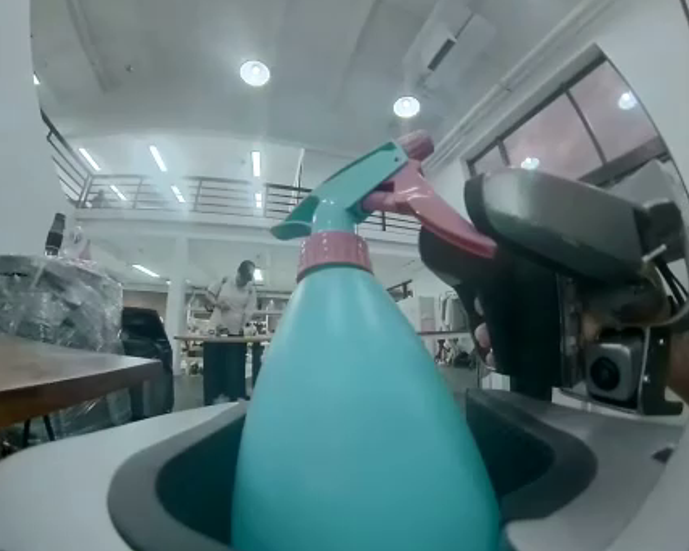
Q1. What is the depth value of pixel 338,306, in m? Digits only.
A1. 0.071

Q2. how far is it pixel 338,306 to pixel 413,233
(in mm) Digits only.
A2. 4882

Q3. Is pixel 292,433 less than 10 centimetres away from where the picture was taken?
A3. Yes

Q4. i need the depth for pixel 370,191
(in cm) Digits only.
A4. 13.9

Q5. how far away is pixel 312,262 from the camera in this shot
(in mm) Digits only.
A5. 91

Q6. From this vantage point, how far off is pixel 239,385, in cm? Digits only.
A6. 205.7

